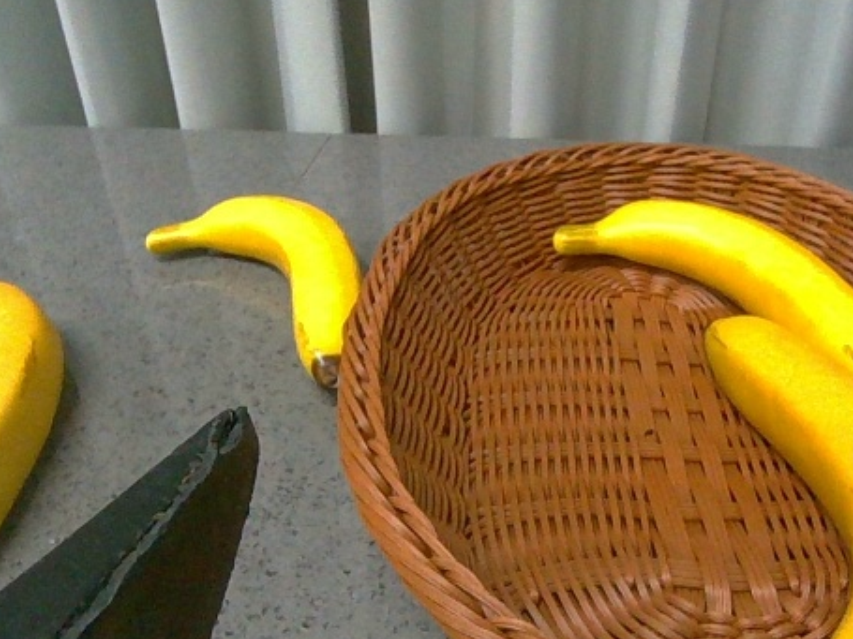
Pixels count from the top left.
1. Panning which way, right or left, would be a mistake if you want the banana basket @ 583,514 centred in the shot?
Left.
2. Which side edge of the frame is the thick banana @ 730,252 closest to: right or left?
Right.
